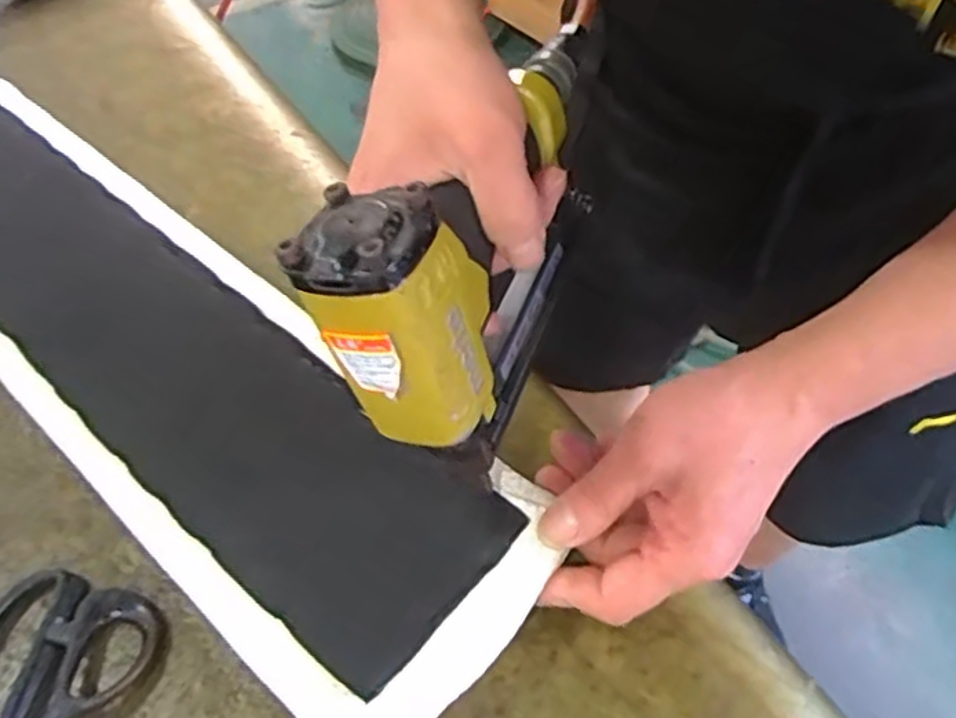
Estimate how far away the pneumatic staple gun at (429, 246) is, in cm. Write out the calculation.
Endpoints: (567, 23), (448, 456)
Real size ≈ 19.8 cm
Size in pixels = √((567 - 448)² + (456 - 23)²) = 449 px
Focal length ≈ 800 px
Depth = focal length × real size / size in pixels = 800 × 19.8 / 449 = 35.3 cm
